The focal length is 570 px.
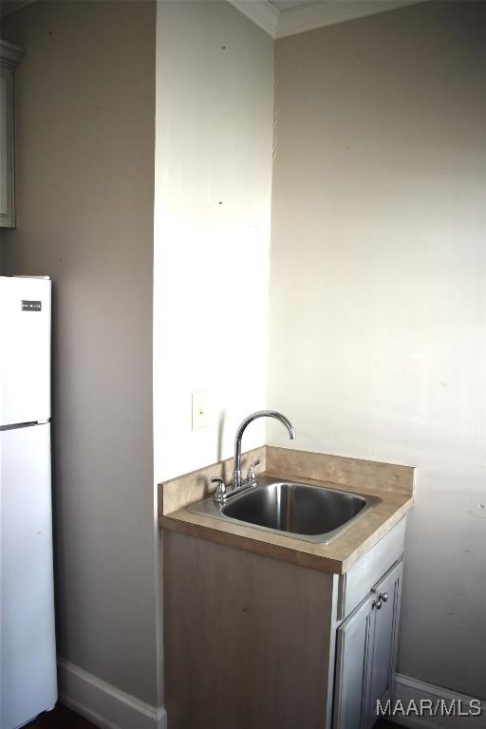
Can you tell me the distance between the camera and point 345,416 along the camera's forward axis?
7.18ft

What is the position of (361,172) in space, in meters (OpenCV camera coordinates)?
(0.44, -0.72, 2.11)

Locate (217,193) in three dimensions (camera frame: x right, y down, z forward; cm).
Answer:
(-9, -61, 201)

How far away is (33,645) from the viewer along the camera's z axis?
76.7 inches

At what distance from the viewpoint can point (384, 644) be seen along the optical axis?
194 cm

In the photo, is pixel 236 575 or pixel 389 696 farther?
pixel 389 696

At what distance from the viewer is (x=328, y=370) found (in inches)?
87.2

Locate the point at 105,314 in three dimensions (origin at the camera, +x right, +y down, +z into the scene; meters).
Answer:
(-0.46, -0.17, 1.89)

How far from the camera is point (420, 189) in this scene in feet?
6.56

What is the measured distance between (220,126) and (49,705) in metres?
2.15

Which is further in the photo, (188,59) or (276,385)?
(276,385)

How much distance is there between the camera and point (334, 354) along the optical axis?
86.6 inches

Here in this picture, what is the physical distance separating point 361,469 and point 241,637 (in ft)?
2.52

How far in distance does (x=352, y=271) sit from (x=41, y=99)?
4.23ft

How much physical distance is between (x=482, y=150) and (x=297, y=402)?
112 cm

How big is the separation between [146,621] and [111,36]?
190cm

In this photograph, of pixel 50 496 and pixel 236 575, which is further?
pixel 50 496

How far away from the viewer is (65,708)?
2.09 meters

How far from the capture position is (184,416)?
1.91 meters

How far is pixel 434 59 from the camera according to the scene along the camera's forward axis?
1.95 m

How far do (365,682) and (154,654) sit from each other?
68 cm
